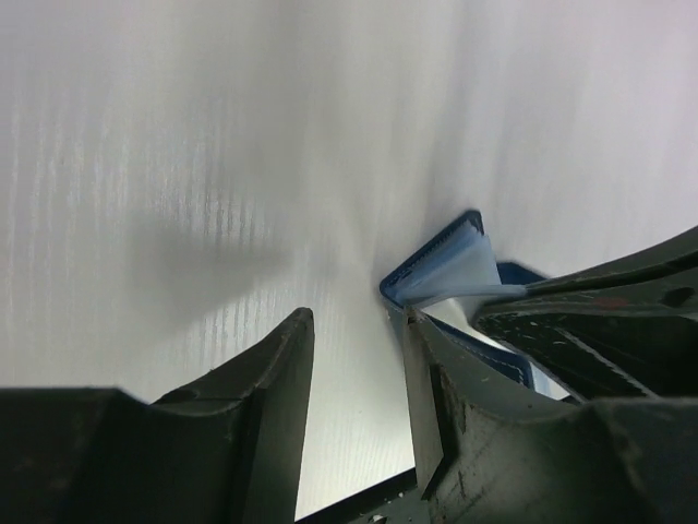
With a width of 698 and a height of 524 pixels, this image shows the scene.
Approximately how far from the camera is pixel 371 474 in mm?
236

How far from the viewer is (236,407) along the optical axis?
0.06 m

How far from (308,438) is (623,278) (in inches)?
5.88

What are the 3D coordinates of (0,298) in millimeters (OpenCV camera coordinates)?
(-97, 10, 116)

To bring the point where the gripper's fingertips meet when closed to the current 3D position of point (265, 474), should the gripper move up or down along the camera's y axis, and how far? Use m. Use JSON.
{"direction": "down", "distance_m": 0.018}

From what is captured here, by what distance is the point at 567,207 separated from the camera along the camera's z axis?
312 millimetres

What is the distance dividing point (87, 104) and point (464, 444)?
0.13 meters

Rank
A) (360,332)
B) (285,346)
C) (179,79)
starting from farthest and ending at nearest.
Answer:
(360,332) > (179,79) > (285,346)

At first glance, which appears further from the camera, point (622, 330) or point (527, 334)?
point (527, 334)

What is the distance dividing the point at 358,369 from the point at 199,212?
11.0 centimetres

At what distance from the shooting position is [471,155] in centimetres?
22.9

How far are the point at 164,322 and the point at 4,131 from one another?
0.230ft

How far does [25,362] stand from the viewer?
4.82 inches

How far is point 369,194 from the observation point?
0.19 meters

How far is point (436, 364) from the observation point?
0.305 feet

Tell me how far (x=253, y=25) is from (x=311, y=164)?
0.169ft

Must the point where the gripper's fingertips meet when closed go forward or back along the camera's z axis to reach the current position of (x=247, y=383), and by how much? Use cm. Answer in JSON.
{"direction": "back", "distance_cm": 6.8}

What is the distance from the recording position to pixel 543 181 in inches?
11.11

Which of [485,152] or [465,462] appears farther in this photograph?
[485,152]

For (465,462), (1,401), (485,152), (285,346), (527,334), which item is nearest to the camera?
(1,401)

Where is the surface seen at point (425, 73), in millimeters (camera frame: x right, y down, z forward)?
(33, -87, 195)

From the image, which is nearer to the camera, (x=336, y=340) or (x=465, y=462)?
(x=465, y=462)

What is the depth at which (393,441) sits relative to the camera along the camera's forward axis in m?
0.24

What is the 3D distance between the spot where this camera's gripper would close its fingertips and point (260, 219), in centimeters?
5.2

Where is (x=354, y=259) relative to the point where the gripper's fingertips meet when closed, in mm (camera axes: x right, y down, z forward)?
(-1, -21, 44)

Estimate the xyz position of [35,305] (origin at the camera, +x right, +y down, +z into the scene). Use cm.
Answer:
(-9.2, 1.2, 12.1)

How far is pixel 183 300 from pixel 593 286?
15.2 cm
